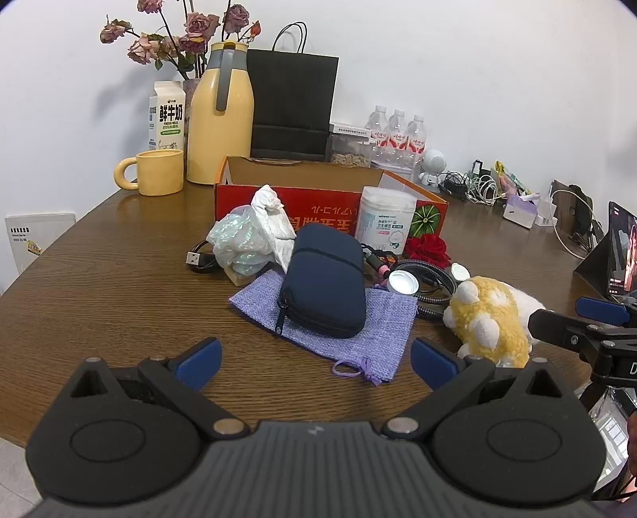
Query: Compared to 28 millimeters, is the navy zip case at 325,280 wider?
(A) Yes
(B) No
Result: A
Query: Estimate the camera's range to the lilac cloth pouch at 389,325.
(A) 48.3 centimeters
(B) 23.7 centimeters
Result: B
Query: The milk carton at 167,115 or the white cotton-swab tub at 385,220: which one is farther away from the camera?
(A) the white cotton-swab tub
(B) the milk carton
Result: B
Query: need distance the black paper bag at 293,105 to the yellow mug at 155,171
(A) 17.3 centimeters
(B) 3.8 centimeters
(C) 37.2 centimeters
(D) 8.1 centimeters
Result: C
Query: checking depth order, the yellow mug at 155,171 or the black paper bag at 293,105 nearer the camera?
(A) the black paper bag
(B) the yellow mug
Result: B
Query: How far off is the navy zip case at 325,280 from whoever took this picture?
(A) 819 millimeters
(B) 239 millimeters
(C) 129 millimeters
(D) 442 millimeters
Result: B
